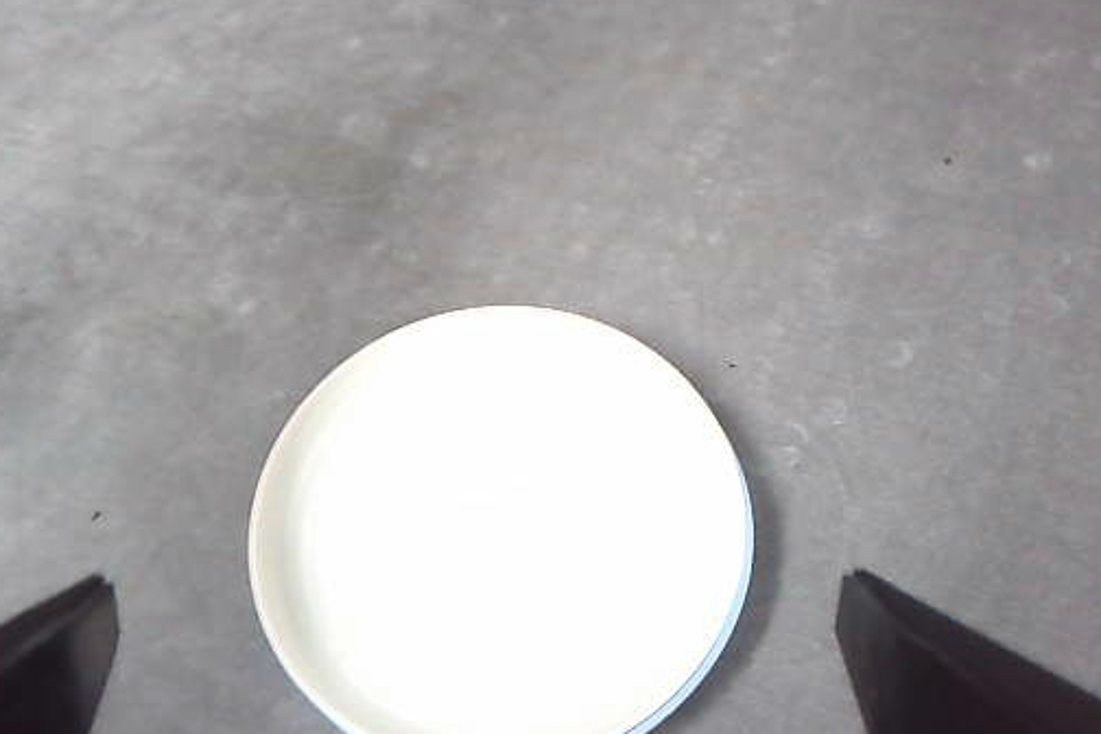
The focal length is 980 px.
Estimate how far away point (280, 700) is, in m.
0.407
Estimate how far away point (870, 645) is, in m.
0.113
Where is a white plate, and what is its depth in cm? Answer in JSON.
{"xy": [501, 536], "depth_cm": 42.5}
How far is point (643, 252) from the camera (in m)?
0.506
